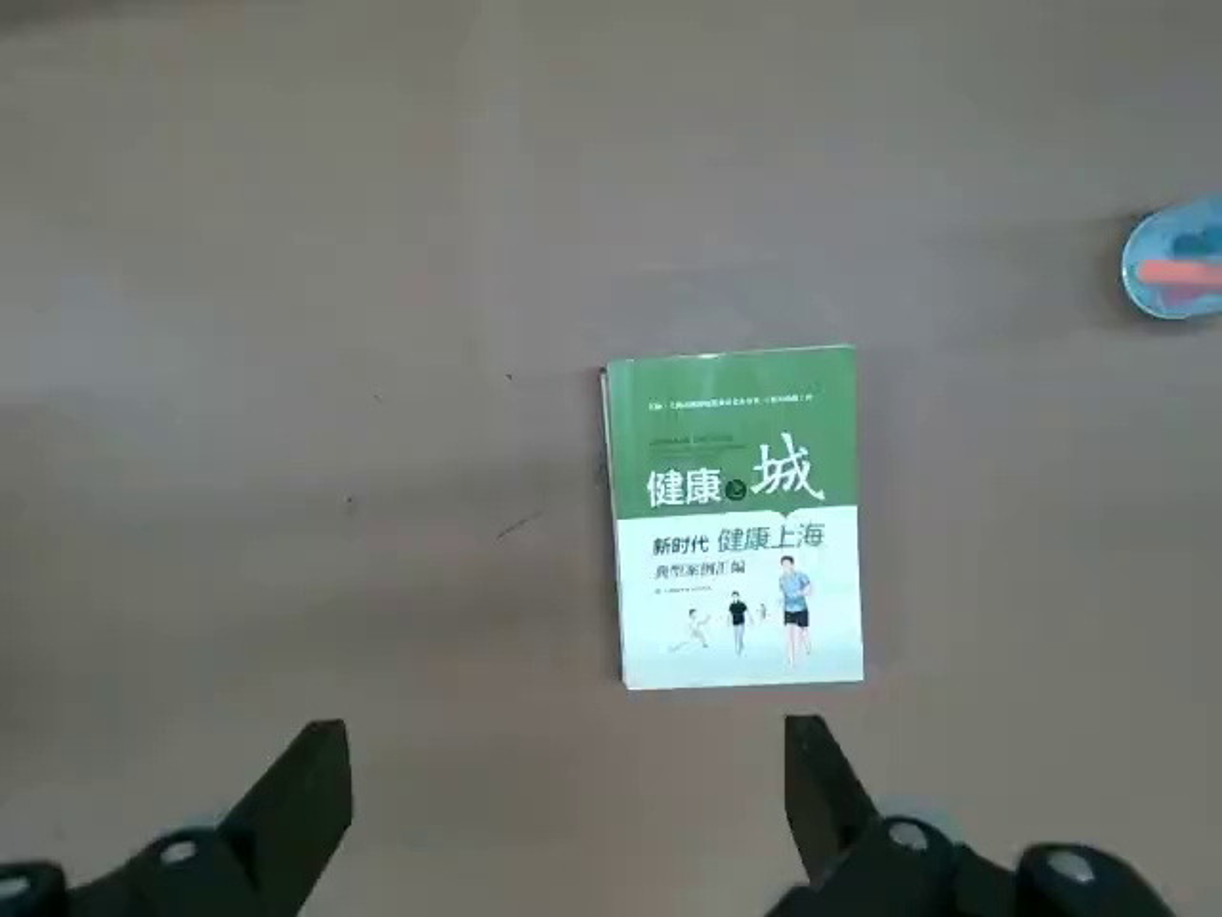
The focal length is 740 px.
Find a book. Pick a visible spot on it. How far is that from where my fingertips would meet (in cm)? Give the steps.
Where the fingertips would meet: at (572, 721), depth ≈ 15.6 cm
Book: at (732, 447), depth ≈ 52.4 cm
Forward = object depth - fingertip depth = 52.4 - 15.6 = 36.8 cm
Right of the fingertips ≈ 9.2 cm
Down from the fingertips ≈ -6.4 cm
Distance = sqrt(forward^2 + right^2 + down^2) = sqrt(36.8^2 + 9.2^2 + (-6.4)^2) = 38.5 cm
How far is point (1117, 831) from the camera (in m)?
0.588
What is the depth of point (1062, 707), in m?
0.580
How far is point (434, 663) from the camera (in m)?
0.580
